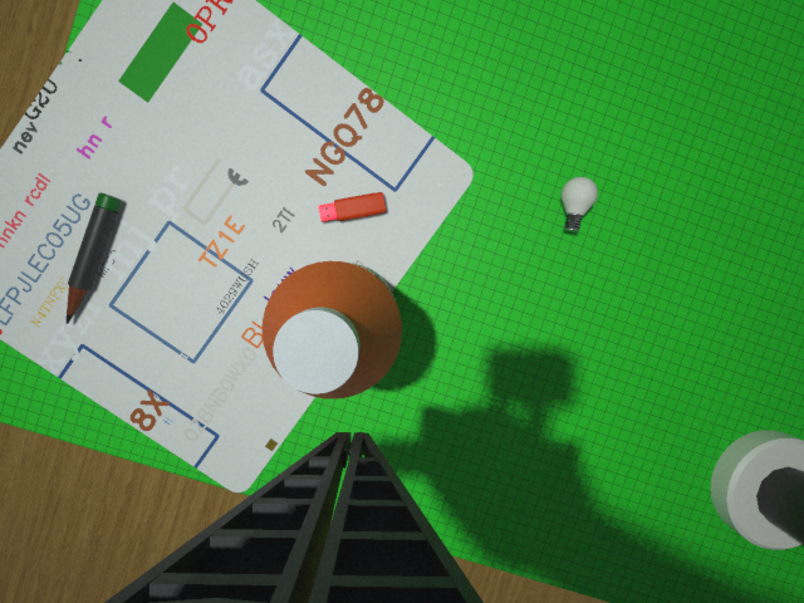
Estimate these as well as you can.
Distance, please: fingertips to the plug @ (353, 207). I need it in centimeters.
20.7
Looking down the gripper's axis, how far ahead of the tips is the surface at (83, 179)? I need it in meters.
0.180
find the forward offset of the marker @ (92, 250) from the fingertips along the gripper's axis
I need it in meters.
0.167
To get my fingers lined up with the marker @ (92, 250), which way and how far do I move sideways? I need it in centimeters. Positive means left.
+19.6
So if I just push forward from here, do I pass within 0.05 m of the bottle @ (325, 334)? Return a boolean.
true
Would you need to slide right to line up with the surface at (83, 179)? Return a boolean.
false
